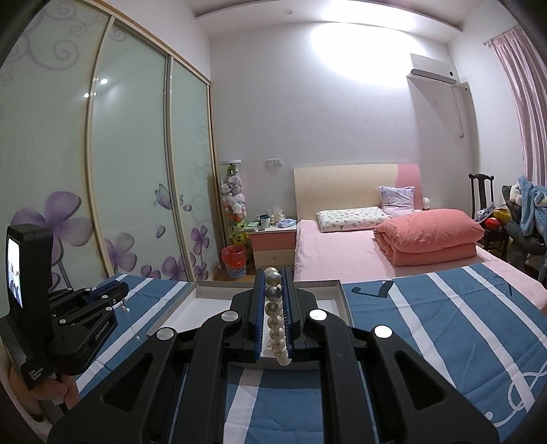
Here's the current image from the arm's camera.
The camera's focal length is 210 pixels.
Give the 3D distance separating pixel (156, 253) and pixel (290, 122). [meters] 1.82
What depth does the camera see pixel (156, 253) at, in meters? 1.30
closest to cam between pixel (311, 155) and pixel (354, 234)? pixel (354, 234)
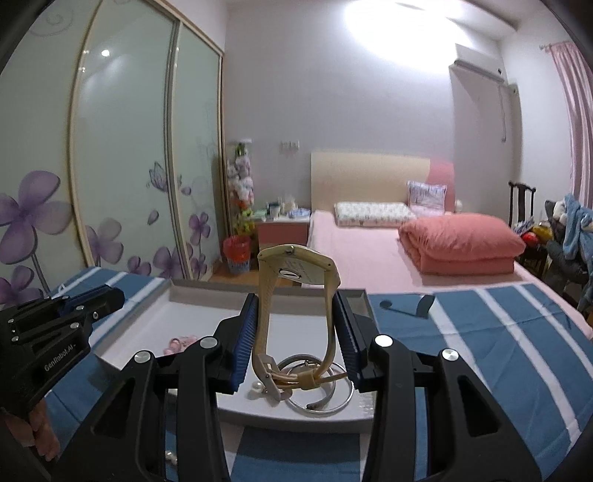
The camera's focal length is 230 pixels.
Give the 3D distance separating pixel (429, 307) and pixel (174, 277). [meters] 1.56
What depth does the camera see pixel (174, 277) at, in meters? 1.44
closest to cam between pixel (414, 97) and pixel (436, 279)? pixel (436, 279)
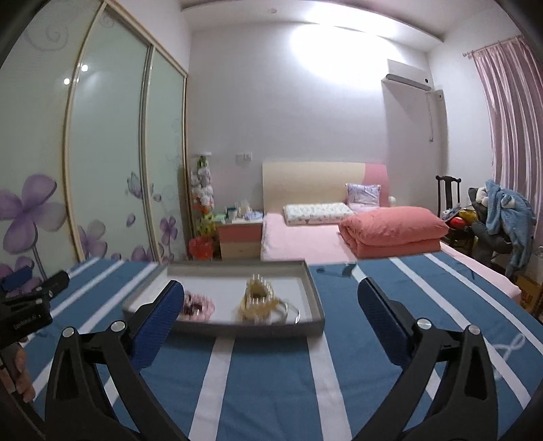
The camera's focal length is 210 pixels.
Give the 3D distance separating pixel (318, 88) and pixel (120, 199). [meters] 2.27
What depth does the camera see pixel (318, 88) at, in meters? 2.03
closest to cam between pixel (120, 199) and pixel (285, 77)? pixel (120, 199)
